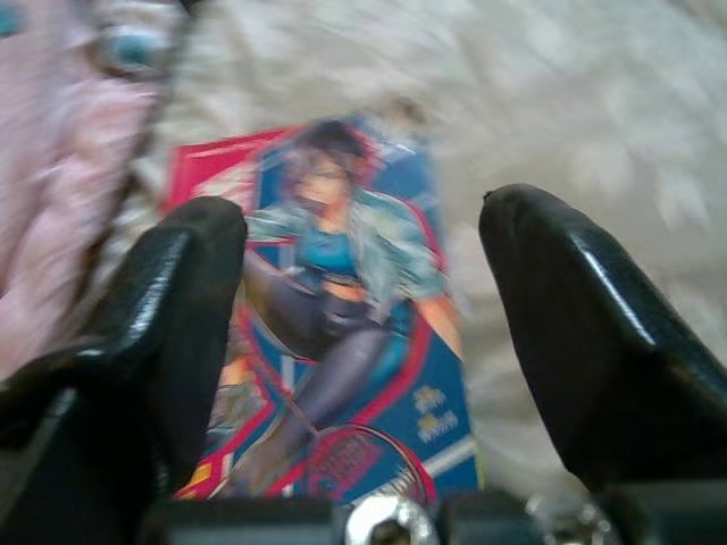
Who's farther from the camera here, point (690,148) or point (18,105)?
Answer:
point (18,105)
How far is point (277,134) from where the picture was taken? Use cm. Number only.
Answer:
28.7
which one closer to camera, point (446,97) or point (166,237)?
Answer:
point (166,237)
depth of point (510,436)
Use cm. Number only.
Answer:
18.6
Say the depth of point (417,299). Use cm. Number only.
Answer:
21.3
